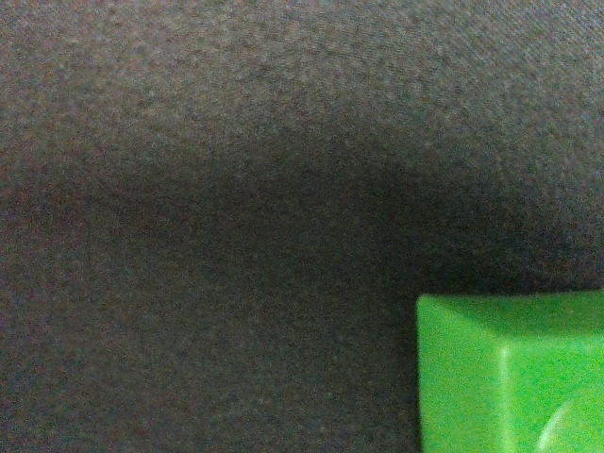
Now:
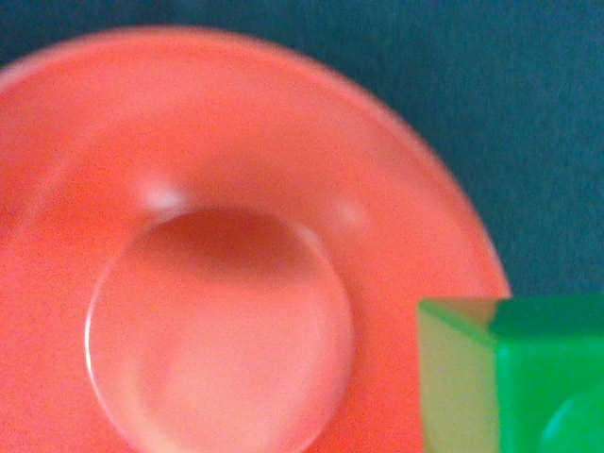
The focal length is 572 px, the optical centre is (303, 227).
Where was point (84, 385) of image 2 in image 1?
out of view
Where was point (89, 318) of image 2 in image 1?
out of view
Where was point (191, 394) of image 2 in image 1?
out of view
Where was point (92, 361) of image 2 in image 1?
out of view
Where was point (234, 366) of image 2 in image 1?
out of view
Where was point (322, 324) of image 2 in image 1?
out of view
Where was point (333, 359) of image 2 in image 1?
out of view
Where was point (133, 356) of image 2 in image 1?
out of view
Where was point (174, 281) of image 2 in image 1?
out of view
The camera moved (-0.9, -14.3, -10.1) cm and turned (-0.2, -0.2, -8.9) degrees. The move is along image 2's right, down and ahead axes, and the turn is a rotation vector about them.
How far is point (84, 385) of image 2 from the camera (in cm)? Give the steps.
Match in image 1: out of view, so can't triangulate
Depth by eye ≈ 18.6 cm
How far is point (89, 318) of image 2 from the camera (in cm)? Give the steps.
Match in image 1: out of view, so can't triangulate
Depth by eye ≈ 18.7 cm
